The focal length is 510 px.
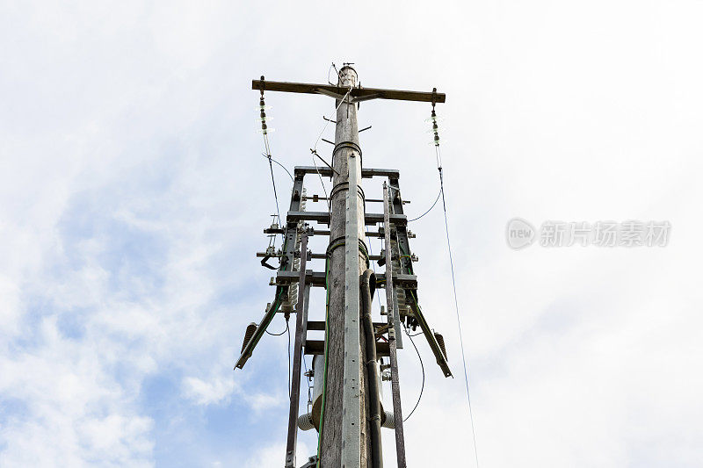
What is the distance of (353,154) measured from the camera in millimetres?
7238

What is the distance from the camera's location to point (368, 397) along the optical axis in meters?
4.79

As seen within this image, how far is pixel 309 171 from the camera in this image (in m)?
9.64

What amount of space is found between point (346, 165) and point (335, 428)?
379 centimetres

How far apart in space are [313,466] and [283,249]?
3.64 metres

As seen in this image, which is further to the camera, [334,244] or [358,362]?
[334,244]

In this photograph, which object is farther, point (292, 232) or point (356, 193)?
point (292, 232)

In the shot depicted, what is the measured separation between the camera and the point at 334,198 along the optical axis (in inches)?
273

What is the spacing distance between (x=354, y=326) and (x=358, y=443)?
1170mm

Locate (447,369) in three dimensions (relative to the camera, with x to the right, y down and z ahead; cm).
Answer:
(141, 198, 744)

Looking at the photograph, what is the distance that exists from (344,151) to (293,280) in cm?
204

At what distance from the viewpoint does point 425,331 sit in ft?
24.5

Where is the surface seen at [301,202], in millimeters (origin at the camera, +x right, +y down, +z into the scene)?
(-893, -569, 9141)

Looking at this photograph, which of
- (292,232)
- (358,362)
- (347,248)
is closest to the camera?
(358,362)

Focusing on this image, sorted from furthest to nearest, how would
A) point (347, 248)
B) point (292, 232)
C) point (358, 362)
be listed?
1. point (292, 232)
2. point (347, 248)
3. point (358, 362)

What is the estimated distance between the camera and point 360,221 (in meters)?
6.46

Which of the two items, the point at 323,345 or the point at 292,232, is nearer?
the point at 323,345

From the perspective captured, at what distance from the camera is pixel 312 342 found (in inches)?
247

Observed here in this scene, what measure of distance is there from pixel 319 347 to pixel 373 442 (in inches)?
75.6

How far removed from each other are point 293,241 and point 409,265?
1.87 m

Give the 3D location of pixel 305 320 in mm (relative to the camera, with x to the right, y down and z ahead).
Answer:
(-571, 1077, 6297)

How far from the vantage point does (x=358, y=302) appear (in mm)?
5277

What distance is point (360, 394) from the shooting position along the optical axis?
4.65 m
